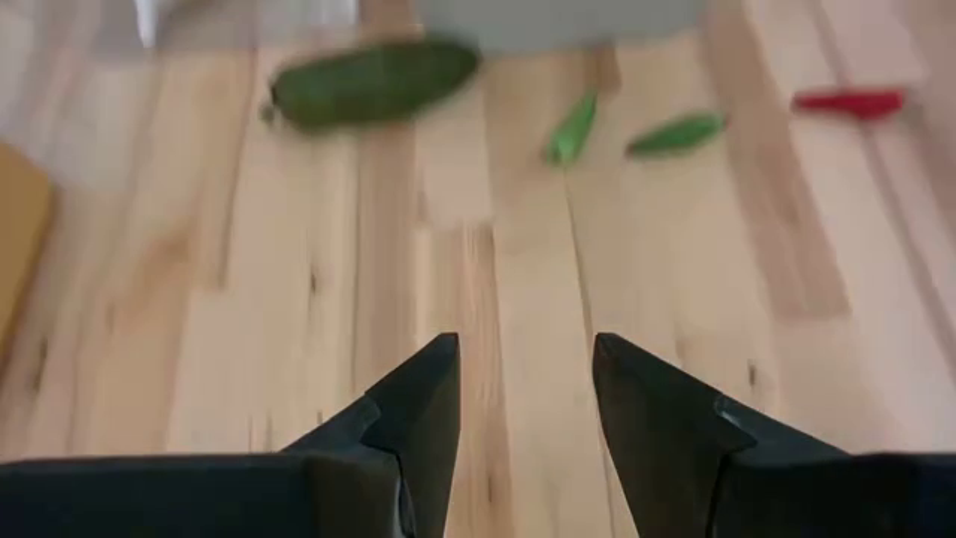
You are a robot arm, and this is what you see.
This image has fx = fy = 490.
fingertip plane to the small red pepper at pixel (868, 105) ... 19 cm
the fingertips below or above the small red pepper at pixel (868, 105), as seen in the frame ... below
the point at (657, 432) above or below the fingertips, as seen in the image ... below
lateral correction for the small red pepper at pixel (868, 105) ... right
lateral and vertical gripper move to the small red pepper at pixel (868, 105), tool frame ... 21 cm right and 5 cm up
